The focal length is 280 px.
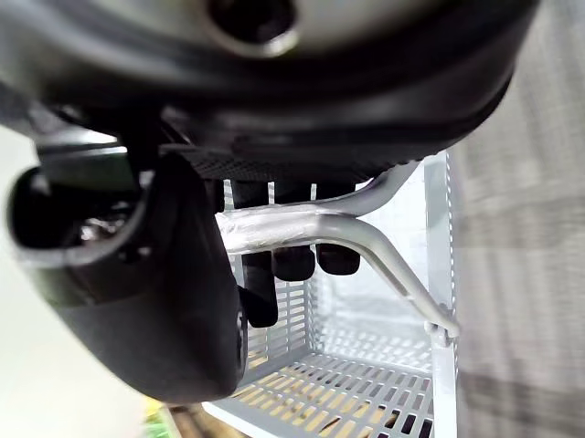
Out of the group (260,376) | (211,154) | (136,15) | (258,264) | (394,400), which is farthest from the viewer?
(260,376)

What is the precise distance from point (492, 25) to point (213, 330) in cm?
7.8

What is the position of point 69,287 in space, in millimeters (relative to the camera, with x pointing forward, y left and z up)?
(41, 34, -10)

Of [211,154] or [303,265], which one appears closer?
[211,154]

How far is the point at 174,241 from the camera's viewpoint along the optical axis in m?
0.048

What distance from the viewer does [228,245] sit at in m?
0.092

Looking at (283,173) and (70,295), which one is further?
(283,173)

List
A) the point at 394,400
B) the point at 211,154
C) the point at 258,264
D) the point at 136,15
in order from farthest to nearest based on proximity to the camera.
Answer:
the point at 394,400
the point at 258,264
the point at 211,154
the point at 136,15

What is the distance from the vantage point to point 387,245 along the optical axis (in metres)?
0.094

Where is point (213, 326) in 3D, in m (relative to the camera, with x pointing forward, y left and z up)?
(0.062, 0.019, -0.023)

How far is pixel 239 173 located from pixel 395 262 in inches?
2.49

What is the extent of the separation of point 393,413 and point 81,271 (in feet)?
0.966

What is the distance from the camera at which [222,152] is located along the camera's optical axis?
0.185ft

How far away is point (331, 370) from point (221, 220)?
0.279m

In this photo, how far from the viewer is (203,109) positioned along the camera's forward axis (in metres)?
0.048

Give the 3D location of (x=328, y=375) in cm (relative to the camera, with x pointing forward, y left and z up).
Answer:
(30.2, -3.3, -16.7)

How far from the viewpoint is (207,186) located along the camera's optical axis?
8.5 centimetres

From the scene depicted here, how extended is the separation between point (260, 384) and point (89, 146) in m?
0.336

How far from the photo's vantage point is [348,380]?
282 mm

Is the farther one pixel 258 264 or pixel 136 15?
pixel 258 264

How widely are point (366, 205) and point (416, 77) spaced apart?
0.045m

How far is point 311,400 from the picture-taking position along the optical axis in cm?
27.4

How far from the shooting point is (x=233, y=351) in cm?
7.2
